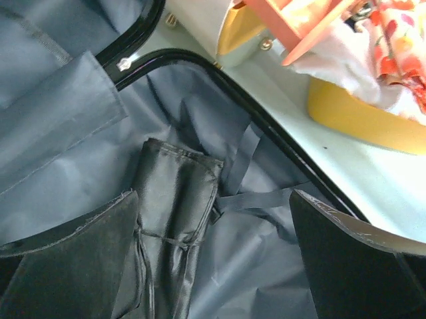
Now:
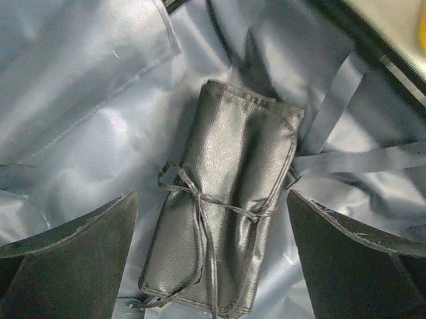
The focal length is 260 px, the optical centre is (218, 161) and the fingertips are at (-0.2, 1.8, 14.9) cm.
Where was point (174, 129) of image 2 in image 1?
[120, 176]
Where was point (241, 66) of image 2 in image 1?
[177, 126]
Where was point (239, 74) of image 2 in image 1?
[176, 132]
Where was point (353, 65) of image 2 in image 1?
[253, 130]
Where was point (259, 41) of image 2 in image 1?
[190, 109]
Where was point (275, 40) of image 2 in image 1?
[201, 109]
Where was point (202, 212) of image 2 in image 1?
[142, 244]
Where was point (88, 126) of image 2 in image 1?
[44, 174]
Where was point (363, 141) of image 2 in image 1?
[267, 184]
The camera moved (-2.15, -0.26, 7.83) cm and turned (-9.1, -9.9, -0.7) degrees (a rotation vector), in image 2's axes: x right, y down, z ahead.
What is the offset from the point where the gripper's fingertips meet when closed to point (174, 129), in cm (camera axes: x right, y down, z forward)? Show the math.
Same point in image 1: (120, 176)
Lens distortion: small
Without the rotation = (120, 176) rotated by (9.1, 9.9, 0.7) degrees = (169, 134)
Parallax in x = 169 − 174 = -5 px, too small to triangulate
Depth ≈ 32.3 cm
Right of the camera = (x − centre x) × depth ÷ focal length = (174 − 218) × 32.3 ÷ 260 = -5.5 cm
Down from the camera = (y − centre y) × depth ÷ focal length = (129 − 161) × 32.3 ÷ 260 = -4.0 cm
From the fingertips = (right, down, depth) − fingertips = (-5.5, -4.0, 32.3) − (-0.2, 1.8, 14.9) = (-5.3, -5.8, 17.4) cm
If I closed now, would that point be between the fingertips? no
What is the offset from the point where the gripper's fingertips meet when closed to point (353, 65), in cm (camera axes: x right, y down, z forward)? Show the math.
Same point in image 1: (253, 130)
Lens distortion: small
Without the rotation = (253, 130) rotated by (9.1, 9.9, 0.7) degrees = (303, 85)
Parallax in x = 303 − 353 = -50 px
Pixels from centre = 303 − 218 = 85 px
Depth = (focal length × move right − pixels from centre × move ahead) ÷ parallax = (260 × (-2.15) − 85 × 7.83) ÷ (-50) = (-559 − 665.55) ÷ (-50) = -1224.55 ÷ (-50) = 24.5 cm
Right of the camera ≈ 12.9 cm
Down from the camera ≈ -9.1 cm
From the fingertips = (right, down, depth) − fingertips = (12.9, -9.1, 24.5) − (-0.2, 1.8, 14.9) = (13.1, -10.9, 9.6) cm
If I closed now, would that point be between the fingertips? no
